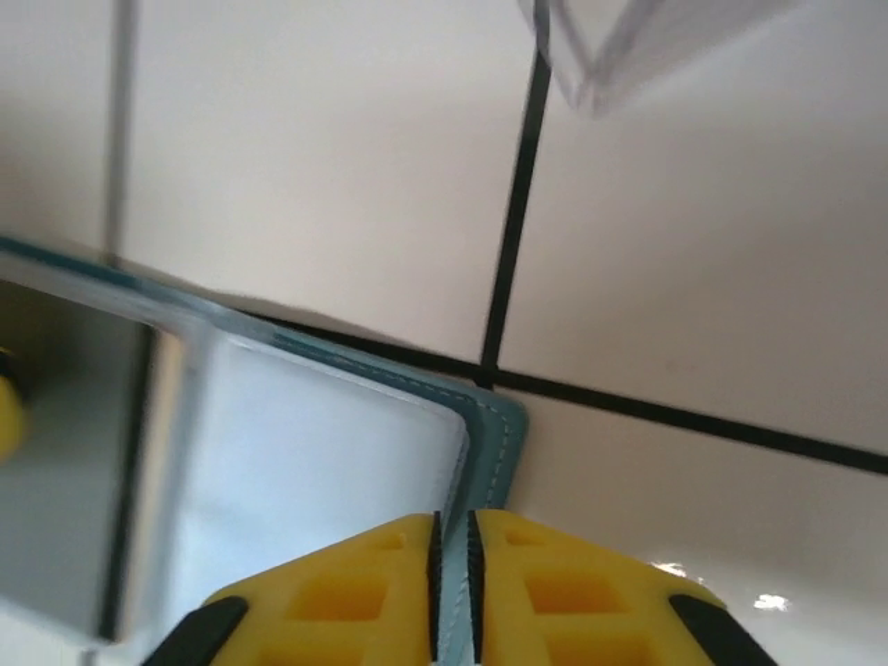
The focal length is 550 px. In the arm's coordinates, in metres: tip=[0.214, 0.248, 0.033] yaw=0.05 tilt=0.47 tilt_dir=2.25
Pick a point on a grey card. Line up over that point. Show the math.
Grey card: pixel (70, 416)
Going straight down, the gripper lands at: (486, 492)
Gap right in the picture ≈ -0.104 m
Gap up in the picture ≈ 0.012 m
Picture right, in the arm's axes = (cos(yaw), sin(yaw)) = (cos(0.05), sin(0.05)) = (0.999, 0.050)
Picture up, in the arm's axes = (-sin(yaw), cos(yaw)) = (-0.050, 0.999)
Move = gap right × picture right + gap up × picture up = -0.104 × (0.999, 0.050) + 0.012 × (-0.050, 0.999) = (-0.104, 0.007) m
Target = tip + move = (0.214, 0.248) + (-0.104, 0.007) = (0.110, 0.255) m
Distance to move = √((-0.104)² + 0.007²) = 0.104 m
Lined up to begin with (within 0.02 m)? 0.104 ≥ 0.02, so no
